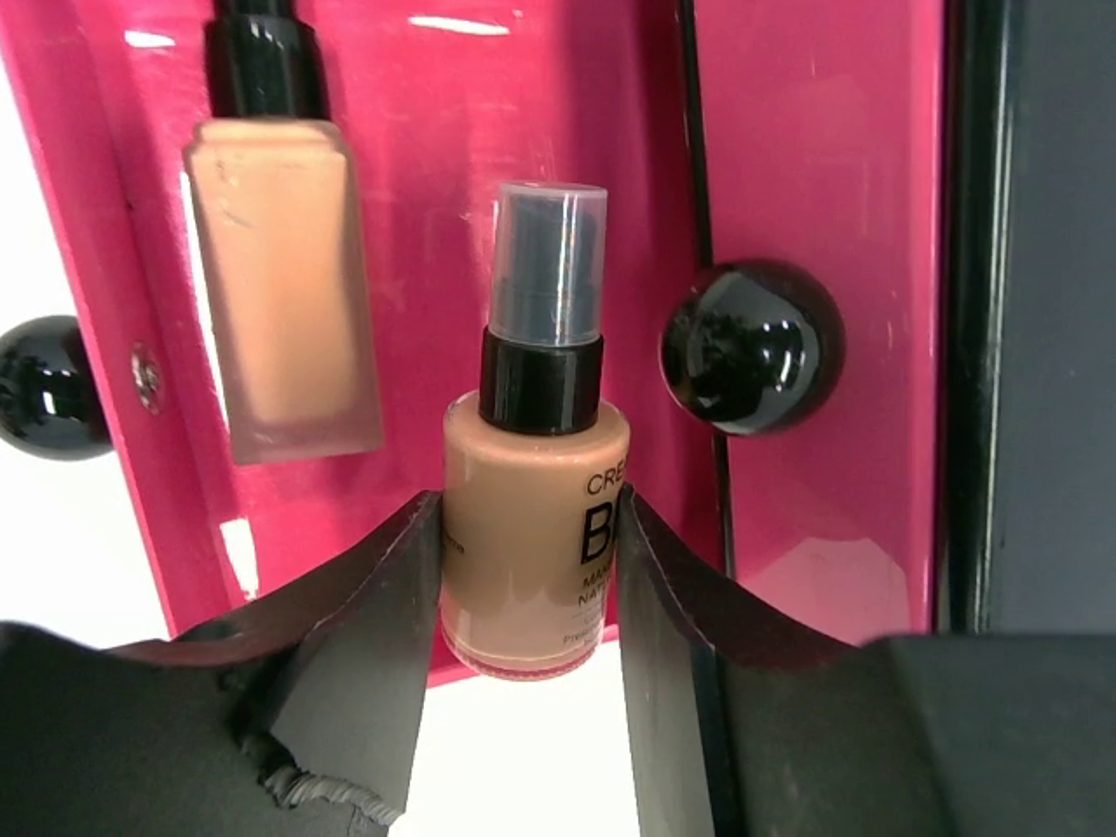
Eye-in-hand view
**Question:** How wide do my fingers need to spread to hold the round black knob at (754, 347)? Report lengths in millimeters. A rough figure will do. Number only.
**Answer:** 27

**Question:** How wide do my fingers need to spread to hold the tan foundation bottle at (536, 449)? Report lengths in millimeters. A rough figure will do. Number only.
**Answer:** 34

**Question:** What is the true length of the tan foundation bottle at (536, 449), not its size in pixels? Report lengths in millimeters. A rough figure will do. Number only.
**Answer:** 91

